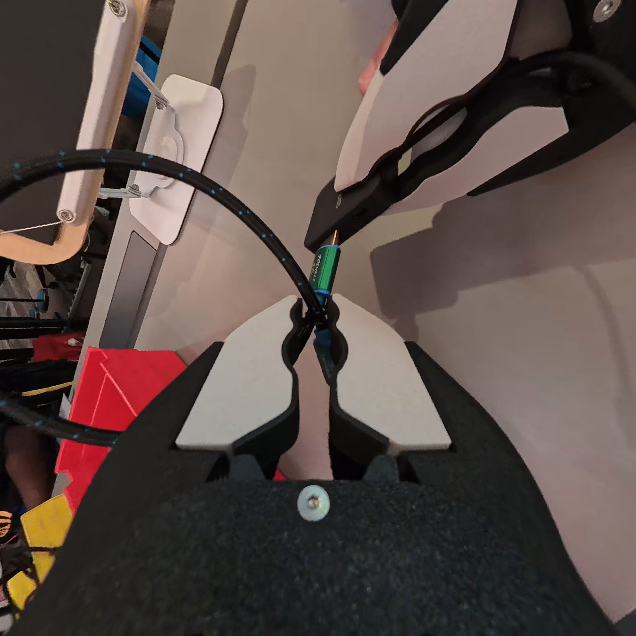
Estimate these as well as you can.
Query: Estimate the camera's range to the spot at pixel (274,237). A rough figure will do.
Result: That's 5 in.
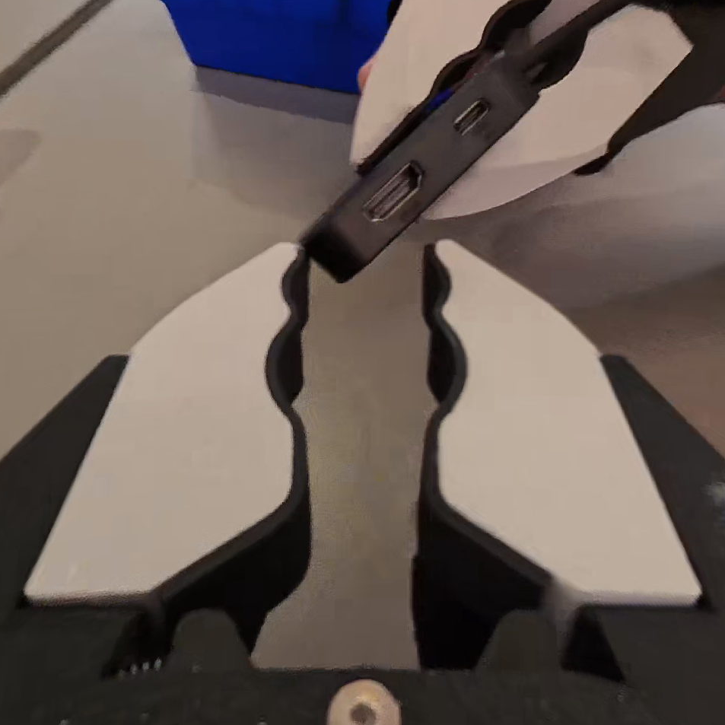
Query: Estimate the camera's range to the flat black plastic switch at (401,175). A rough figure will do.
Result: That's 5 in.
